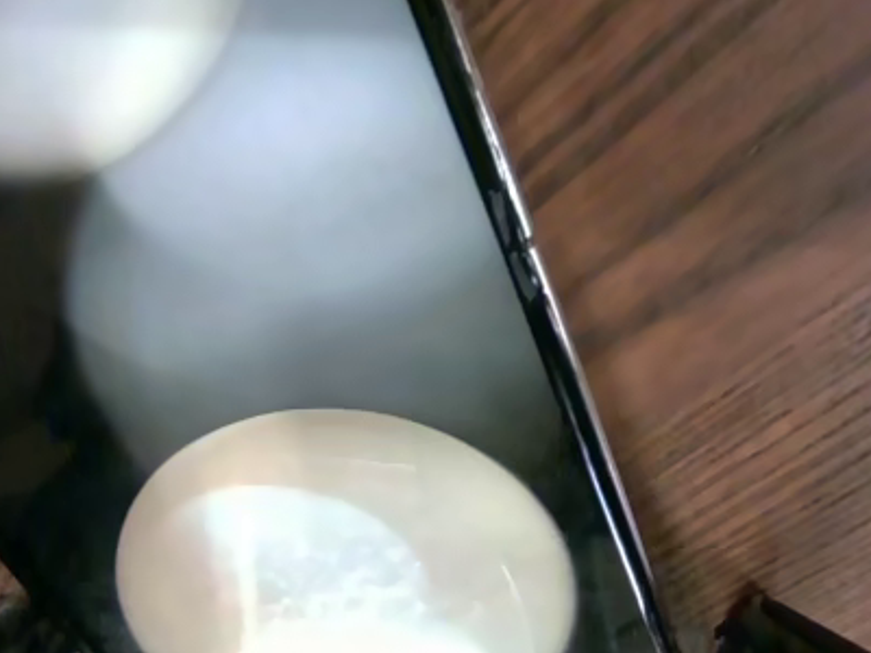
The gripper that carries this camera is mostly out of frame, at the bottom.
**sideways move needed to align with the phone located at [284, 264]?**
left by 1.2 cm

